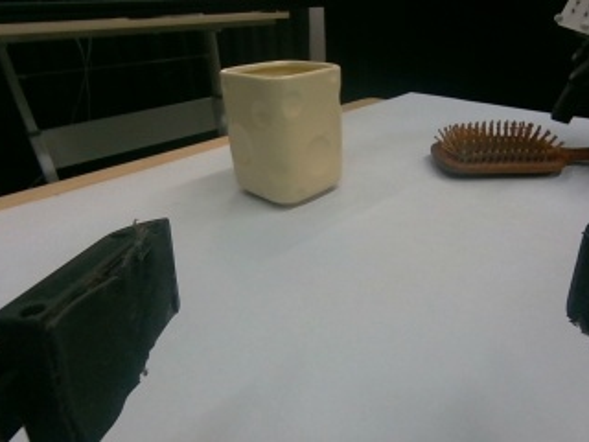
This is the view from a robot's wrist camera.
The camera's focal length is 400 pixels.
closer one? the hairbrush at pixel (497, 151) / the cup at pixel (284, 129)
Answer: cup
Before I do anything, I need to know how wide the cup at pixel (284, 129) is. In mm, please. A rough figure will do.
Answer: 100
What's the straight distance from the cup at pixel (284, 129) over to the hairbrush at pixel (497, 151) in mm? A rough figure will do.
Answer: 219
